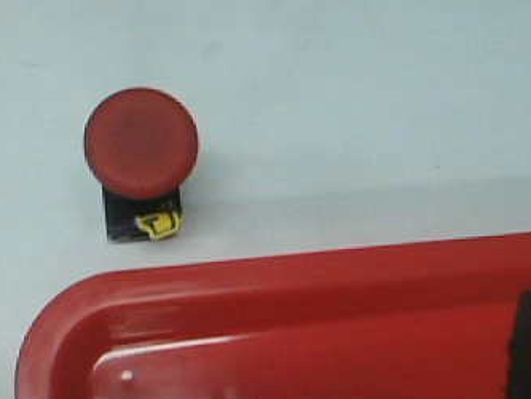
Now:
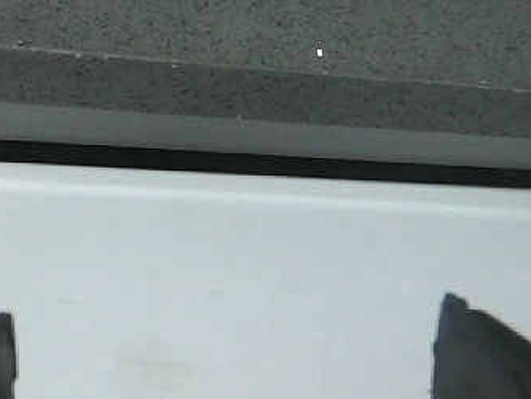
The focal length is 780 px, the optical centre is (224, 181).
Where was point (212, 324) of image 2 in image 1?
[208, 83]
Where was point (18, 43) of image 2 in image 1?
out of view
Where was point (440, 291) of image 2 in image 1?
[484, 28]
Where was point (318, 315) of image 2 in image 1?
[334, 65]
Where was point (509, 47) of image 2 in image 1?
out of view
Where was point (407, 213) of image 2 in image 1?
out of view
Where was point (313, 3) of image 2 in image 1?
out of view
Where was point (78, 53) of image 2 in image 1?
out of view
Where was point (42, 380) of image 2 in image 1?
[10, 158]
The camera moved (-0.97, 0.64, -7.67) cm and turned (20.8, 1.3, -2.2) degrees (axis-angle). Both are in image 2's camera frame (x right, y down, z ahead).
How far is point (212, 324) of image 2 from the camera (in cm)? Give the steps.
Match in image 1: (208, 83)
Lens distortion: small
Without the rotation = (208, 83) rotated by (-20.8, -1.3, 2.2) degrees = (188, 369)
Parallax in y = 369 - 324 = 45 px
Pixels from centre = 369 - 181 = 188 px
Depth = (focal length · move down - pixels from centre · move ahead) / parallax = (780 · 0.64 - 188 · (-7.67)) / 45 = (499.2 - (-1441.96)) / 45 = 1941.16 / 45 = 43.1 cm
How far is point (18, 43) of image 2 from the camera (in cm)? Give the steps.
Match in image 1: out of view, so can't triangulate
Depth ≈ 39.4 cm
